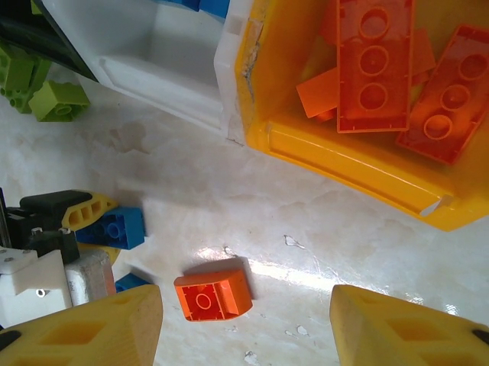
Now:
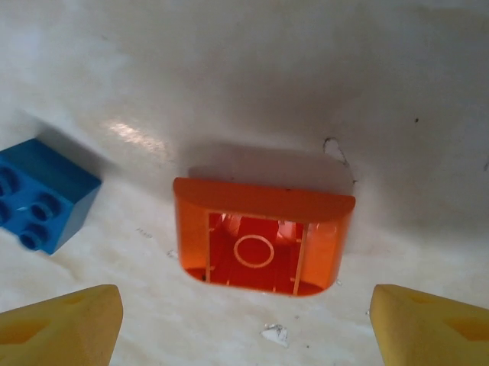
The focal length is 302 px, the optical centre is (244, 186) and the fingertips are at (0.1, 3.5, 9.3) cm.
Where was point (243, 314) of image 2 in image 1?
[230, 347]
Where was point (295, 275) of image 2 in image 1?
[219, 308]
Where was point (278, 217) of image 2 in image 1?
[204, 283]
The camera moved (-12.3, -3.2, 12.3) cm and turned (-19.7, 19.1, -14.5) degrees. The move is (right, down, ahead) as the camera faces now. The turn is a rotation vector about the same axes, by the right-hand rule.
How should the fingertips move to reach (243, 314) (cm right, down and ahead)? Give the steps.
In image 1: (230, 347)
Lens distortion: small
Corrected for the turn = (230, 347) rotated by (19.7, -19.1, 14.5) degrees = (104, 218)
Disparity in x = 104 - 243 = -139 px
Pixels from centre = 104 - 244 = -140 px
Depth = (focal length * move right - pixels from centre * move ahead) / disparity = (302 * (-12.3) - (-140) * 12.3) / (-139) = (-3714.6 - (-1722)) / (-139) = -1992.6 / (-139) = 14.3 cm
Right of the camera = (x - centre x) * depth / focal length = (243 - 244) * 14.3 / 302 = 0.0 cm
Down from the camera = (y - centre y) * depth / focal length = (314 - 186) * 14.3 / 302 = 6.1 cm
From the fingertips = (right, down, depth) - fingertips = (0.0, 6.1, 14.3) - (0.1, 3.5, 9.3) = (-0.1, 2.6, 5.0) cm
Between the fingers? no
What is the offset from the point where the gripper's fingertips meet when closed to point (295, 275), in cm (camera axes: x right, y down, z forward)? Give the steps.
In image 1: (219, 308)
Lens distortion: small
Corrected for the turn = (219, 308) rotated by (19.7, -19.1, 14.5) degrees = (98, 181)
Disparity in x = 98 - 295 = -197 px
Pixels from centre = 98 - 244 = -146 px
Depth = (focal length * move right - pixels from centre * move ahead) / disparity = (302 * (-12.3) - (-146) * 12.3) / (-197) = (-3714.6 - (-1795.8)) / (-197) = -1918.8 / (-197) = 9.7 cm
Right of the camera = (x - centre x) * depth / focal length = (295 - 244) * 9.7 / 302 = 1.6 cm
Down from the camera = (y - centre y) * depth / focal length = (275 - 186) * 9.7 / 302 = 2.9 cm
From the fingertips = (right, down, depth) - fingertips = (1.6, 2.9, 9.7) - (0.1, 3.5, 9.3) = (1.5, -0.6, 0.4) cm
Between the fingers? maybe
